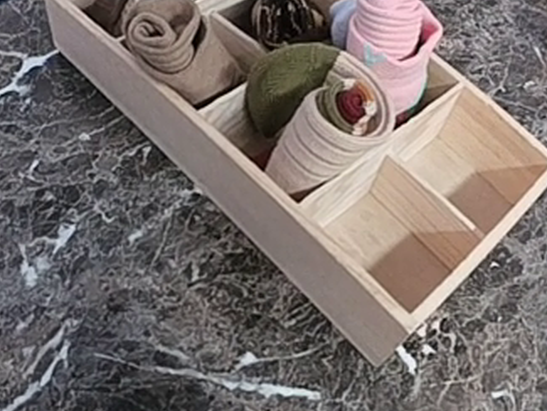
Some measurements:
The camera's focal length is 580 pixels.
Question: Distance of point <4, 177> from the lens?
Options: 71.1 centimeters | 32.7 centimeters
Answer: 32.7 centimeters

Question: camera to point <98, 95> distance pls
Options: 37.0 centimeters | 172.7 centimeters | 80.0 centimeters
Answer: 37.0 centimeters

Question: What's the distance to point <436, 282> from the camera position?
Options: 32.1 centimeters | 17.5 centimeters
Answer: 32.1 centimeters

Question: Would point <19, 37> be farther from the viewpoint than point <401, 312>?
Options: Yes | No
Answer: Yes

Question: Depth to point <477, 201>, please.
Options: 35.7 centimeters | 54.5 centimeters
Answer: 35.7 centimeters

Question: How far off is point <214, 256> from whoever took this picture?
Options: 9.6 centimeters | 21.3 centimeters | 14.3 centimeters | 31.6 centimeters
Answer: 31.6 centimeters

